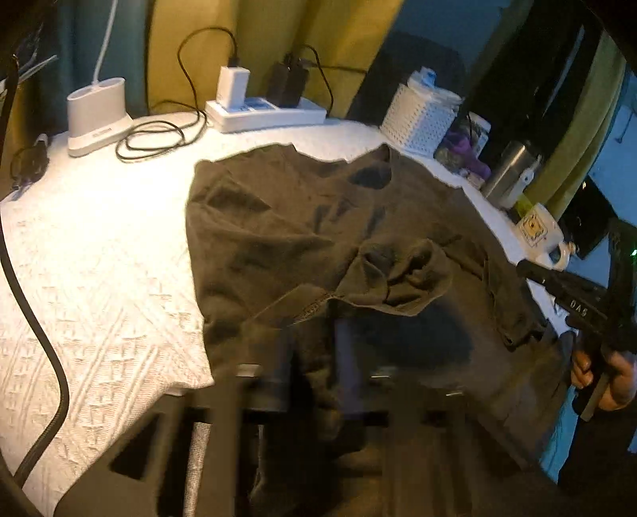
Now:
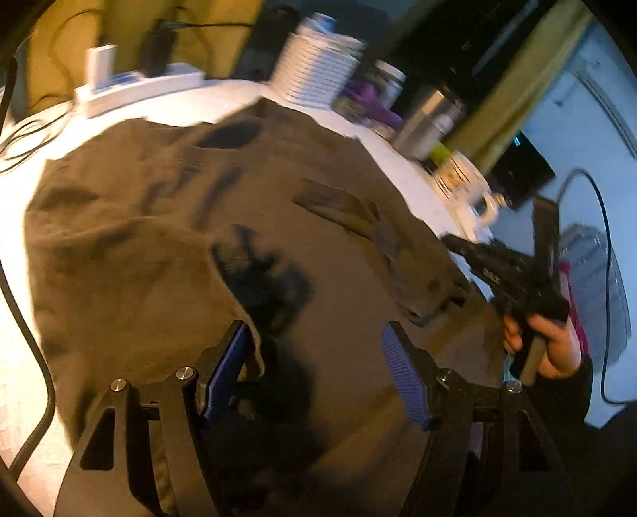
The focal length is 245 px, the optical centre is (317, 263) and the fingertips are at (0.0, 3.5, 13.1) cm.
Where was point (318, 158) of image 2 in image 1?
[436, 204]
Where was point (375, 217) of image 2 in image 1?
[484, 260]
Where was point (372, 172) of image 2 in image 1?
[476, 219]
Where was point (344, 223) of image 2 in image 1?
[462, 263]
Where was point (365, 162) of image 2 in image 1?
[469, 210]
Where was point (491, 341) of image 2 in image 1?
[558, 374]
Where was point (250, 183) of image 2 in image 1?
[392, 220]
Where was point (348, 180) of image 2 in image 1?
[460, 225]
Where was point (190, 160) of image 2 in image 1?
[345, 194]
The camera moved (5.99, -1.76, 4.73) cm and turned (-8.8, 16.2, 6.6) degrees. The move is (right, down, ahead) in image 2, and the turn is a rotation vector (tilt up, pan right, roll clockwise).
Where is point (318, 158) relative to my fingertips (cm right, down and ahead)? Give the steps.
Same point in image 1: (436, 204)
Lens distortion: too large to triangulate
Estimated depth ≈ 26.6 cm
Right of the camera ≈ 0.2 cm
Down from the camera ≈ -12.1 cm
Offset = (right, down, depth) - fingertips = (0.2, -12.1, 26.6) - (0.0, 3.5, 13.1) = (0.2, -15.6, 13.5) cm
Between the fingers? no
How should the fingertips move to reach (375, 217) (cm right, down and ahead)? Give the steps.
Same point in image 1: (484, 260)
Lens distortion: too large to triangulate
Estimated depth ≈ 21.8 cm
Right of the camera ≈ 5.3 cm
Down from the camera ≈ -4.2 cm
Offset = (right, down, depth) - fingertips = (5.3, -4.2, 21.8) - (0.0, 3.5, 13.1) = (5.3, -7.7, 8.7) cm
Between the fingers? no
